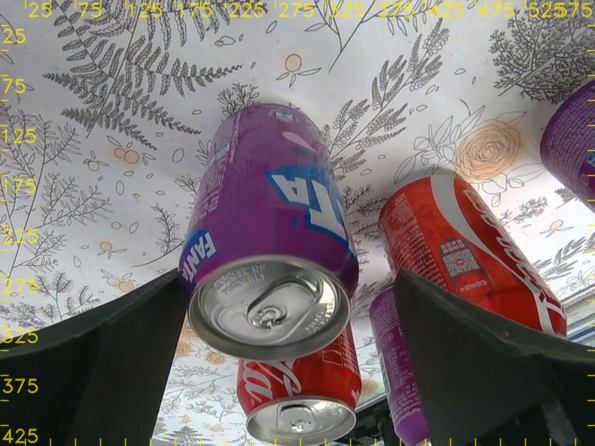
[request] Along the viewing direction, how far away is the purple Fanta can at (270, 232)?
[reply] 11 centimetres
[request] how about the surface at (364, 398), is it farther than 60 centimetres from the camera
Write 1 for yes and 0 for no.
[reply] 0
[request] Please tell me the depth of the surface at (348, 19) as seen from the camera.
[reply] 17 centimetres
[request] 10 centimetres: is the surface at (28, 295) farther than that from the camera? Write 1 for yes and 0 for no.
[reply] 1
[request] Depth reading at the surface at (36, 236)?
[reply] 24 centimetres
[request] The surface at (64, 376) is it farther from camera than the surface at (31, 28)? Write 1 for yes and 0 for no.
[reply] 0
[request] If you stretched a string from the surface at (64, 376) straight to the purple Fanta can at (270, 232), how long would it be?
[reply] 6 centimetres
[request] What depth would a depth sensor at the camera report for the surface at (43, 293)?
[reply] 28 centimetres
